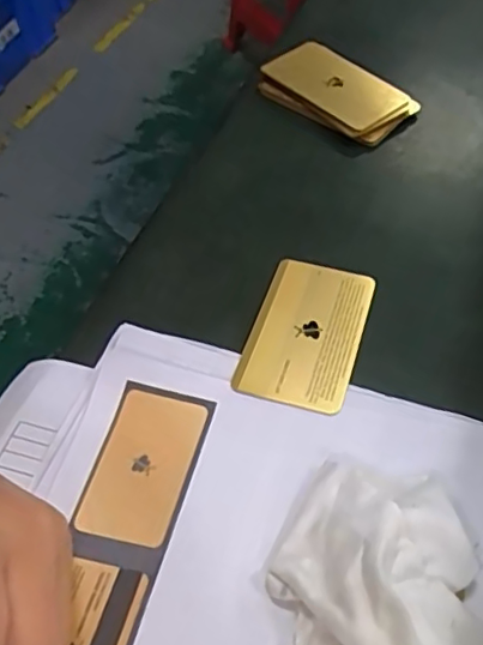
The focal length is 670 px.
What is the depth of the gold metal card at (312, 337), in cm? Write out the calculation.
Endpoints: (321, 265), (283, 405)
Real span: about 6.8 cm
Span in pixels = sqrt((321 - 283)^2 + (405 - 265)^2) = 145 px
Depth = focal length * real span / span in pixels = 670 * 6.8 / 145 = 31.4 cm
